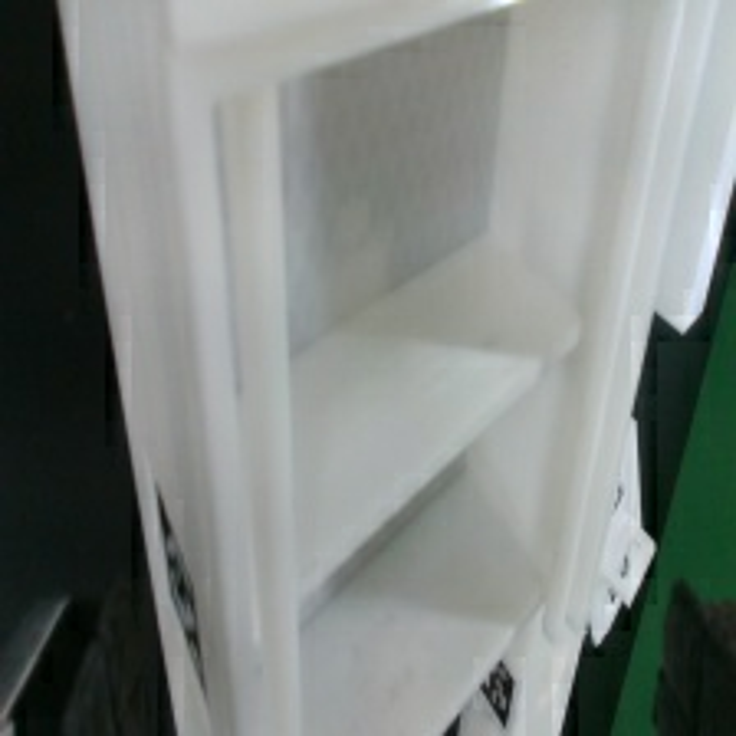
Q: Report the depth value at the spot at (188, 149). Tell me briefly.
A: It's about 51 mm away.
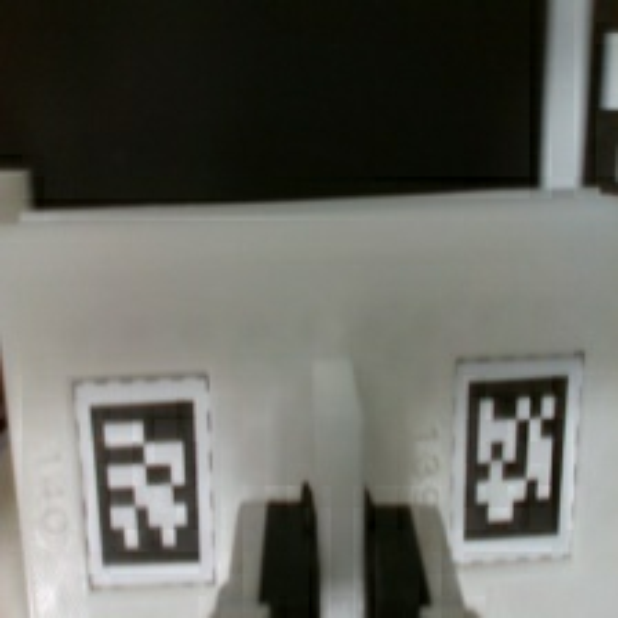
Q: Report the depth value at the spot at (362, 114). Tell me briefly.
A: It's about 132 mm away.
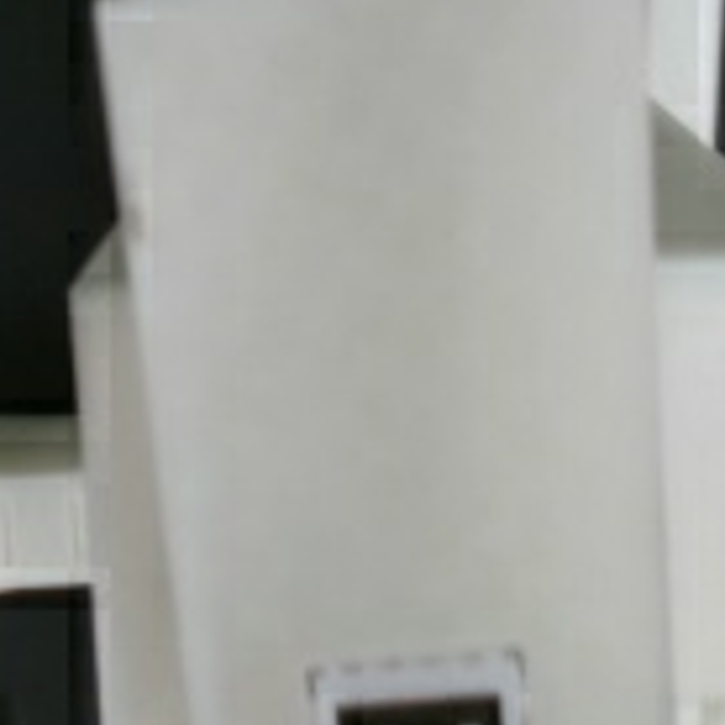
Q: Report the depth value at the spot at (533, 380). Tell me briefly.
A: It's about 92 mm away.
